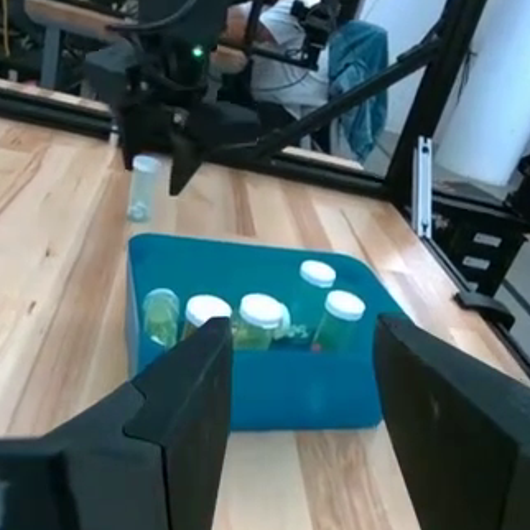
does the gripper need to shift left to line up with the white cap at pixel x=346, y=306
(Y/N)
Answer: N.
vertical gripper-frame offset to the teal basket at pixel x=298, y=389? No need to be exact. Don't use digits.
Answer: Down one hundred thirty-seven millimetres.
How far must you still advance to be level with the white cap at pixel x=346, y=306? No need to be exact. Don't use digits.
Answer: Two hundred forty-one millimetres.
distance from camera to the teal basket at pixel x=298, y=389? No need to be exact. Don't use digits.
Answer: Three hundred twenty-six millimetres.
